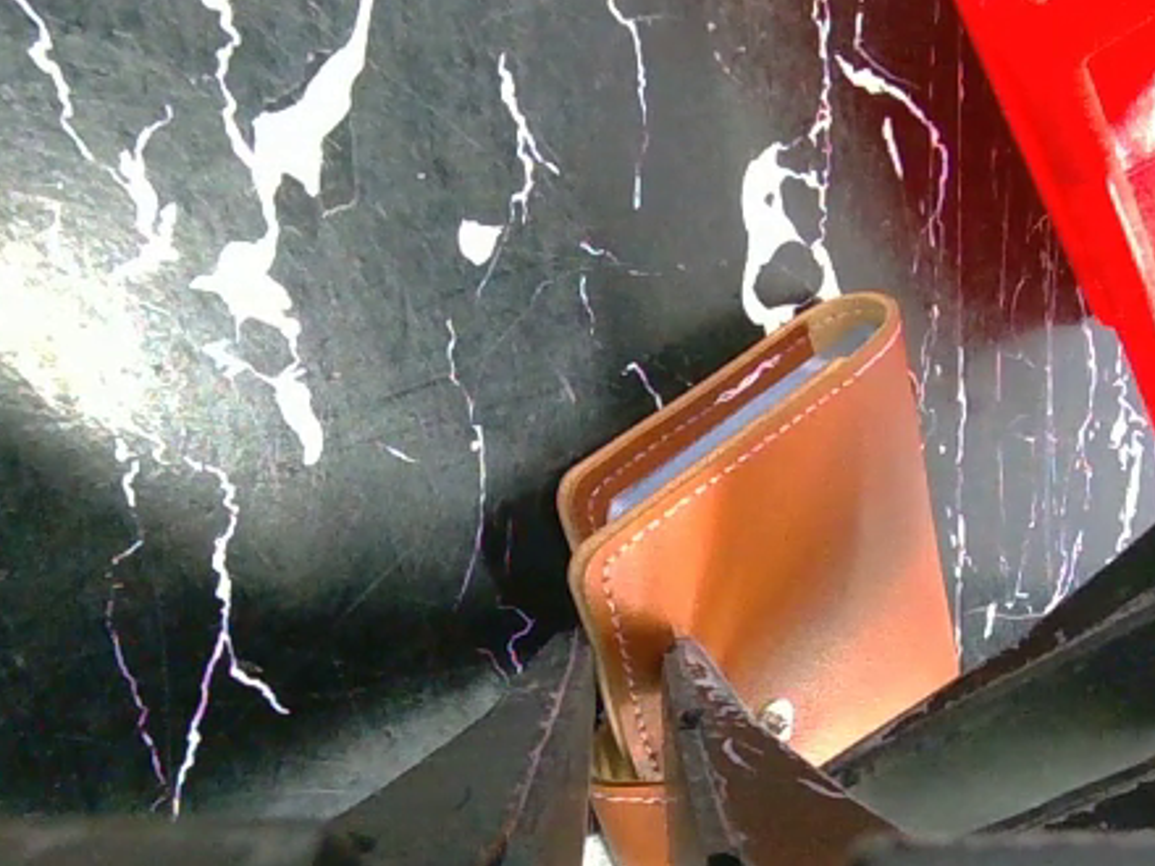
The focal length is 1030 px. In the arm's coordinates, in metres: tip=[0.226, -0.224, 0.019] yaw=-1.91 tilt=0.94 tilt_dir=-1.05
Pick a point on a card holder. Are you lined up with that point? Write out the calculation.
Card holder: pixel (757, 526)
Spot straight below the gripper: (623, 661)
Error right in the image ≈ 0.019 m
Error up in the image ≈ 0.019 m
Image right, in the arm's axes = (cos(yaw), sin(yaw)) = (cos(-1.91), sin(-1.91)) = (-0.333, -0.943)
Image up, in the arm's axes = (-sin(yaw), cos(yaw)) = (0.943, -0.333)
Move = error right × image right + error up × image up = 0.019 × (-0.333, -0.943) + 0.019 × (0.943, -0.333) = (0.012, -0.024) m
Goal = tip + move = (0.226, -0.224) + (0.012, -0.024) = (0.238, -0.248) m
Distance to move = √(0.012² + (-0.024)²) = 0.027 m
Lined up (within 0.02 m)? 0.027 ≥ 0.02, so no
